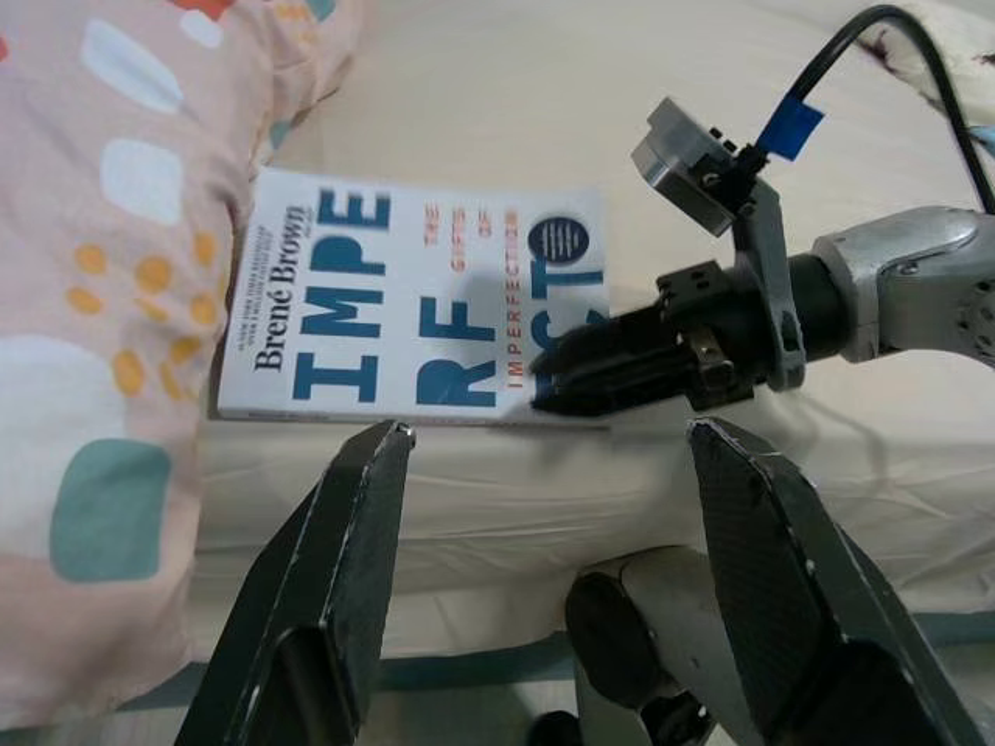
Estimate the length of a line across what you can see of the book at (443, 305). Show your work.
True size: about 18.8 cm
Endpoints: (236, 292), (602, 316)
Size in the image = sqrt((602 - 236)^2 + (316 - 292)^2) = 367 px
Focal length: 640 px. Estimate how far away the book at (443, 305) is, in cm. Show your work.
Depth = focal length * true size / size in the image = 640 * 18.8 / 367 = 32.8 cm
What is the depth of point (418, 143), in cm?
44.2
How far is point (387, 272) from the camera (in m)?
0.335
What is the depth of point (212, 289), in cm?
27.7
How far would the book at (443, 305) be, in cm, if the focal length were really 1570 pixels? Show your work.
Depth = focal length * true size / size in the image = 1570 * 18.8 / 367 = 80.4 cm
